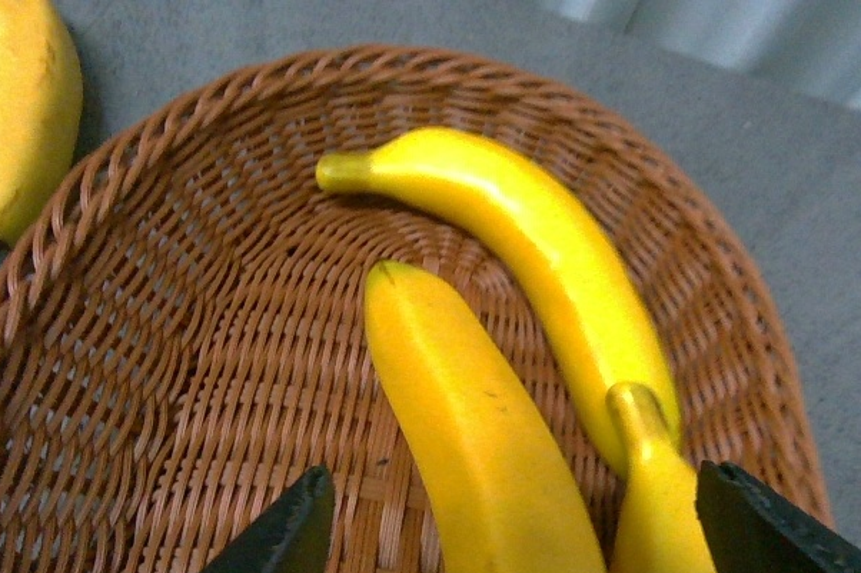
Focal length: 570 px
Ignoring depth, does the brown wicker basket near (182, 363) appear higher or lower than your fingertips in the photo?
higher
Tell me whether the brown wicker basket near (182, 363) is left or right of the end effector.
left
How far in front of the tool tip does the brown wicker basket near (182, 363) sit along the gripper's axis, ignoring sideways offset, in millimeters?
approximately 101 millimeters
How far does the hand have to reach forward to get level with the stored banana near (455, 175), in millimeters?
approximately 174 millimeters
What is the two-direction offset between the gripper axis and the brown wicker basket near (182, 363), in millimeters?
107 millimeters to the left; 38 millimeters down
